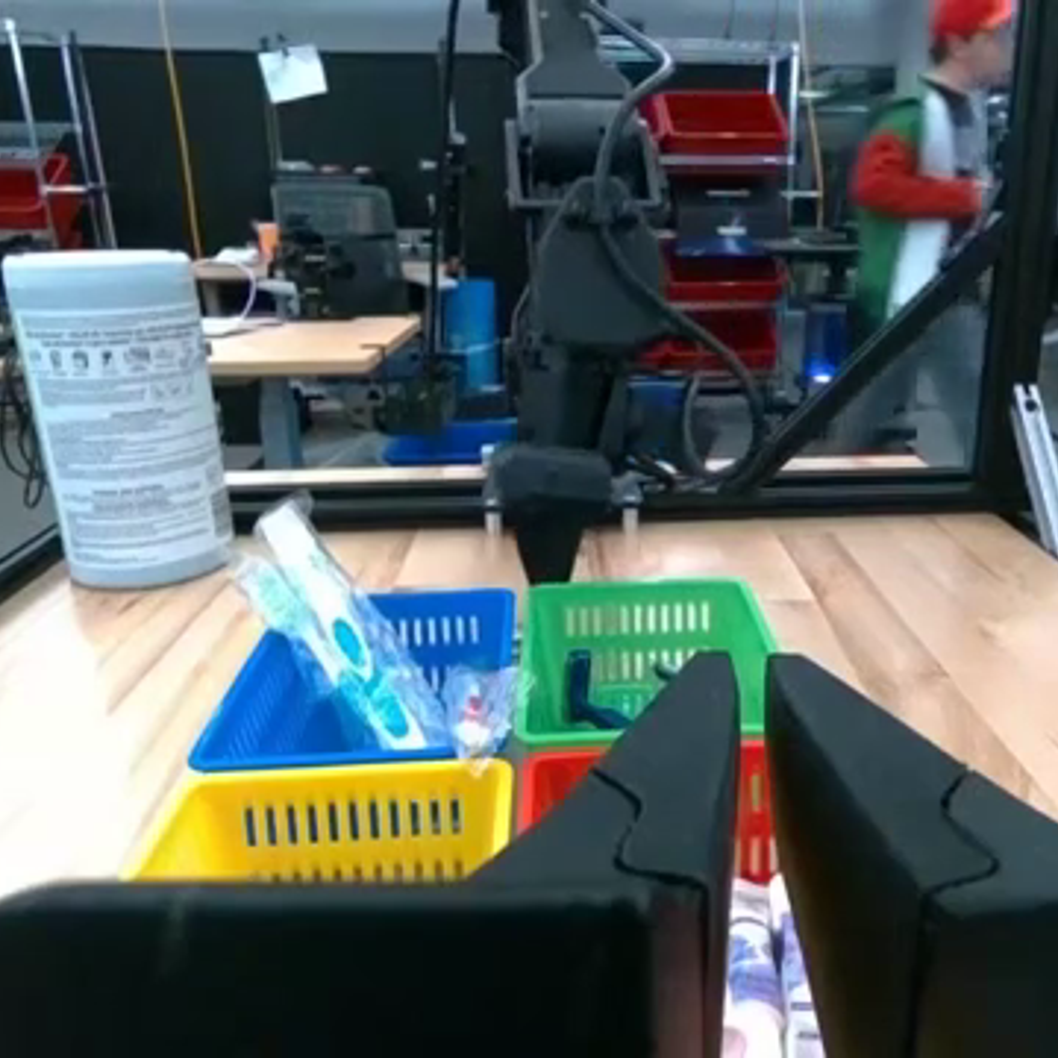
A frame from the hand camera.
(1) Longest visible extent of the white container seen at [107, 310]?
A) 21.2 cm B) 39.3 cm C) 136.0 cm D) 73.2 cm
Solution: A
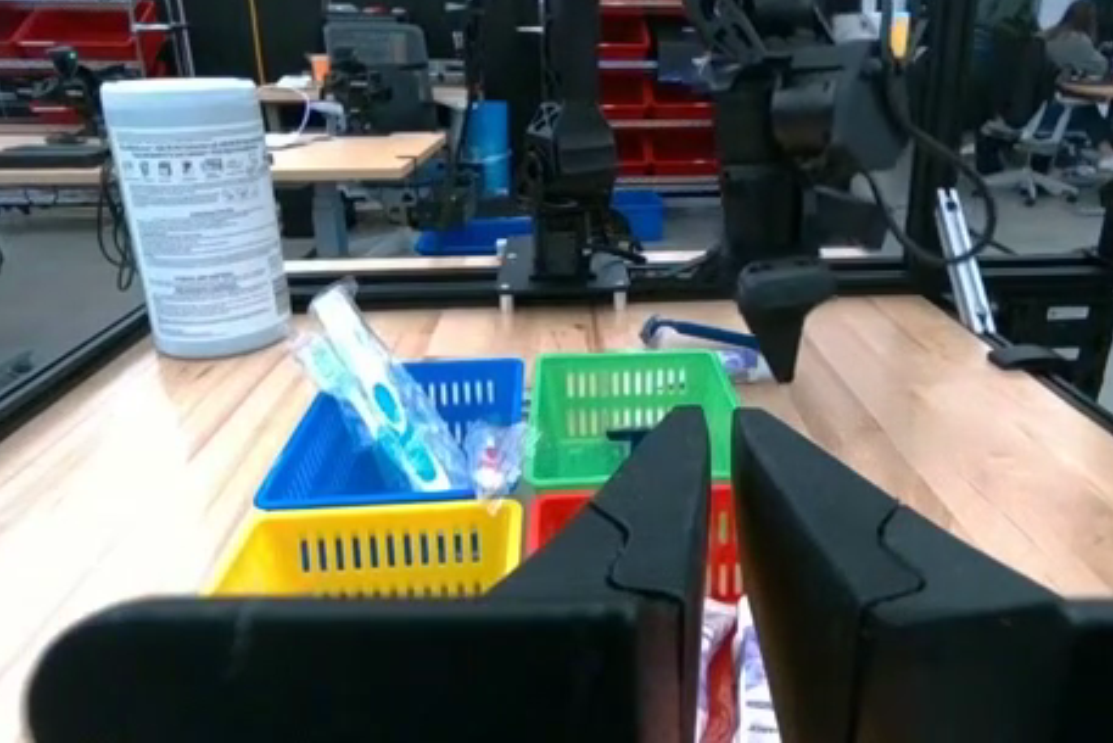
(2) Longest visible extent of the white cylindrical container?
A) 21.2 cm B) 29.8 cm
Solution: A
